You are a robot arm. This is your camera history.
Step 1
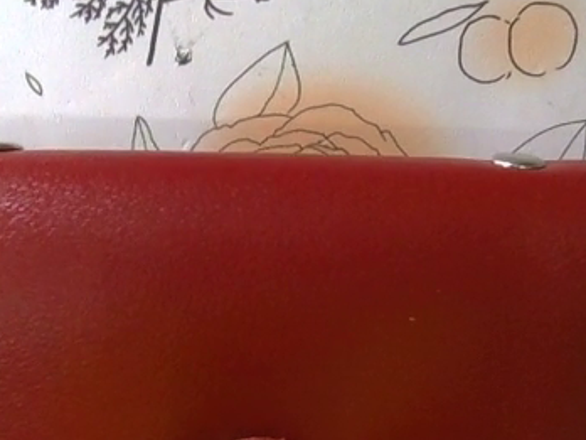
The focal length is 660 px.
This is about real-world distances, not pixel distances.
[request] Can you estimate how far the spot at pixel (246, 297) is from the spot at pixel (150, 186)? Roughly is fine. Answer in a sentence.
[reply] The spot at pixel (246, 297) lies at a distance from the spot at pixel (150, 186) of about 0.02m.
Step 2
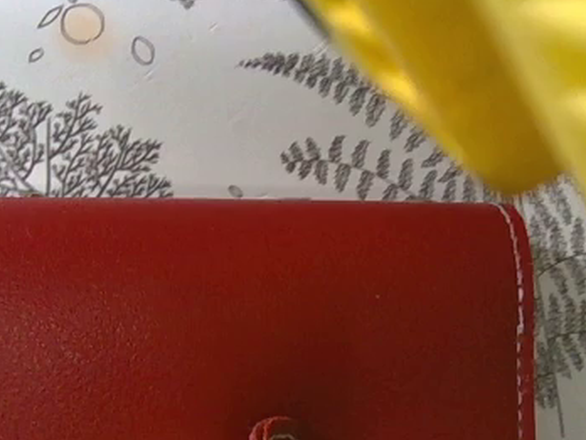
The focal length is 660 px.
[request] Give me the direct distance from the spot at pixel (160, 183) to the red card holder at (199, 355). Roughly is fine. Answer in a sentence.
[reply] Measured in 3D, the distance from the spot at pixel (160, 183) to the red card holder at (199, 355) is 0.04m.
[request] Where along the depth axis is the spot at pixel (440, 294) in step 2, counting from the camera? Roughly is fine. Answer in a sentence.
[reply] The spot at pixel (440, 294) in step 2 sits 0.11m from the camera.
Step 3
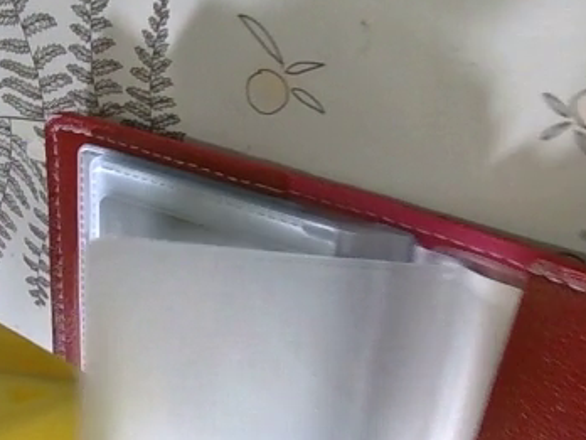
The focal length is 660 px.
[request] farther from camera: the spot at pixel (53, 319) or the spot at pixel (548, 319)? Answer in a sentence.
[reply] Measured from the camera, the farther of the spot at pixel (53, 319) and the spot at pixel (548, 319) is the spot at pixel (53, 319).
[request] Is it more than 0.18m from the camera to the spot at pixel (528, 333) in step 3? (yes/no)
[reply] no
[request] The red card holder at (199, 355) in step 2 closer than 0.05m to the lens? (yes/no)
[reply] no
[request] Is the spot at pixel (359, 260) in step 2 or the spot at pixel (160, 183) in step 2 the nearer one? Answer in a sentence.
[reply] Comparing the spot at pixel (359, 260) in step 2 with the spot at pixel (160, 183) in step 2, the nearer to the camera is the spot at pixel (359, 260) in step 2.
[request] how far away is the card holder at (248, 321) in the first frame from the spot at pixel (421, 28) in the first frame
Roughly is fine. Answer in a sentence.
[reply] A straight line from the spot at pixel (421, 28) in the first frame to the card holder at (248, 321) in the first frame would be 0.05m long.
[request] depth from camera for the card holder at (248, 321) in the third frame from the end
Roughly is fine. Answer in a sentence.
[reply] The scene depth at the card holder at (248, 321) in the third frame from the end is 0.08m.
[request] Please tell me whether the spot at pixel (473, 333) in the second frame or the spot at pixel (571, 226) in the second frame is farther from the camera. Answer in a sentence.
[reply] Looking at the spot at pixel (473, 333) in the second frame and the spot at pixel (571, 226) in the second frame, the one further back is the spot at pixel (571, 226) in the second frame.
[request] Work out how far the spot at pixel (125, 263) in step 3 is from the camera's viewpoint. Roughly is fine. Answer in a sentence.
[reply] The depth of the spot at pixel (125, 263) in step 3 is 0.11m.
